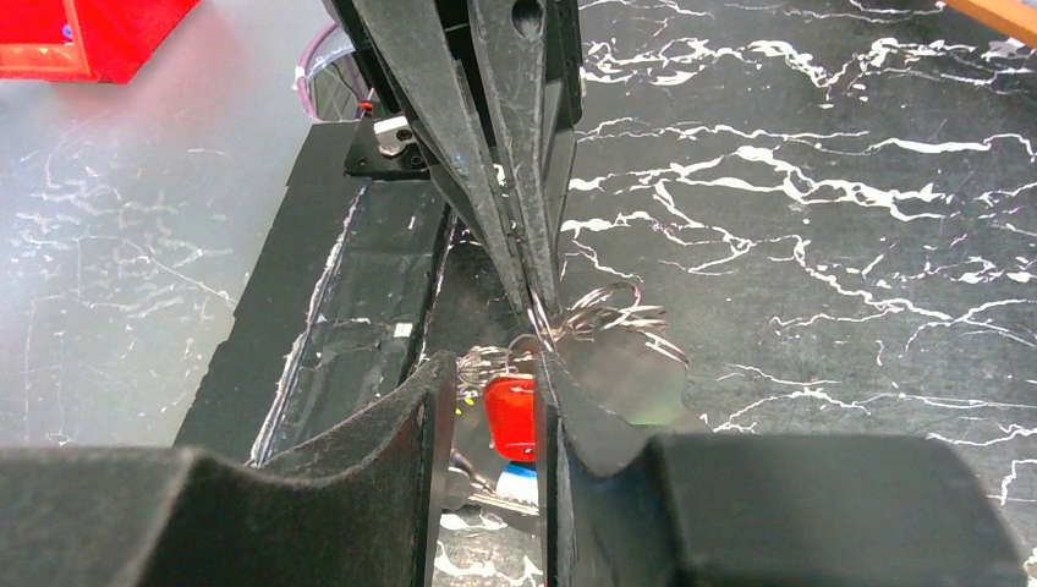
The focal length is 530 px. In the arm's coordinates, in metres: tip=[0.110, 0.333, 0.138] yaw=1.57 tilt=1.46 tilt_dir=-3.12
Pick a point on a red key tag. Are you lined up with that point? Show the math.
Red key tag: at (516, 445)
Going straight down, the gripper lands at: (505, 396)
Gap right in the image ≈ 0.001 m
Gap up in the image ≈ -0.011 m
Image right, in the arm's axes = (cos(yaw), sin(yaw)) = (cos(1.57), sin(1.57)) = (0.001, 1.000)
Image up, in the arm's axes = (-sin(yaw), cos(yaw)) = (-1.000, 0.001)
Move = gap right * image right + gap up * image up = 0.001 * (0.001, 1.000) + (-0.011) * (-1.000, 0.001) = (0.011, 0.001) m
Target = tip + move = (0.110, 0.333) + (0.011, 0.001) = (0.121, 0.334) m
Distance to move = sqrt(0.011^2 + 0.001^2) = 0.011 m
Lined up (within 0.02 m)? 0.011 < 0.02, so yes
